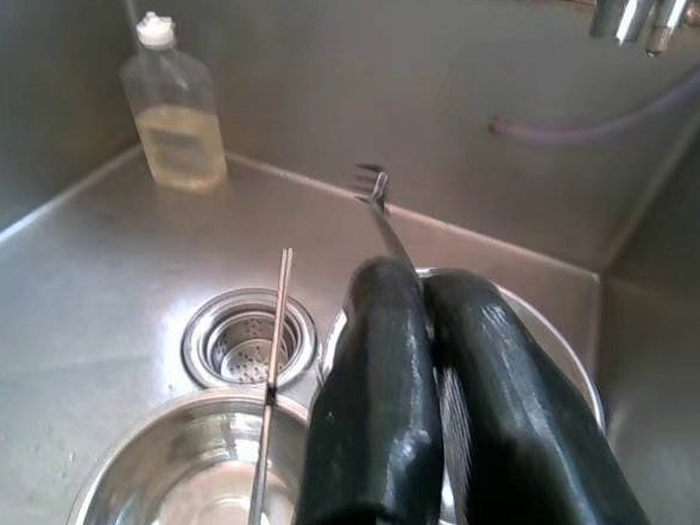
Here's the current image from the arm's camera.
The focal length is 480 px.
(1) how far between the steel bowl at pixel (165, 505) and the fork at pixel (378, 201)
Solution: Around 0.336 m.
(2) i need the depth for point (472, 392)
Solution: Around 0.062 m.
(3) Is the fork at pixel (378, 201) further away from the camera than point (314, 64)?
Solution: Yes.
(4) Could you estimate how far point (67, 240) is from the camera?
Solution: Around 0.449 m.
(5) Compare the drain at pixel (248, 337) with the steel bowl at pixel (165, 505): which one is closer to the camera?
Solution: The steel bowl.
